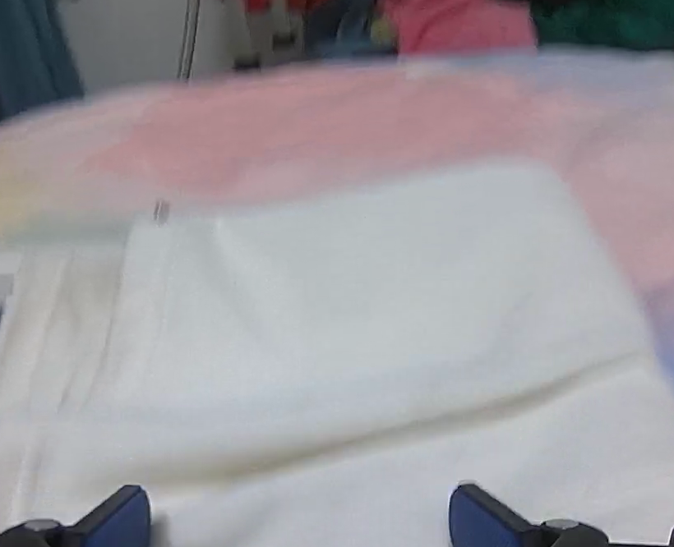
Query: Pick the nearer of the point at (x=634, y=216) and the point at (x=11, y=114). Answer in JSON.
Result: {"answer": "point at (x=634, y=216)"}
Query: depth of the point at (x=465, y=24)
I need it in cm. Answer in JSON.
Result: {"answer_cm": 112.7}
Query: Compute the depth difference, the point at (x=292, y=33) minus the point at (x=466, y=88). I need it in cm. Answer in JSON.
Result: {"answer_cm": 78.7}
